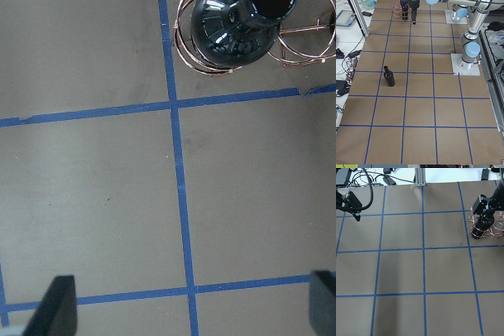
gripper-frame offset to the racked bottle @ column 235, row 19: Right by 4.0 centimetres, up by 13.4 centimetres and forward by 12.6 centimetres
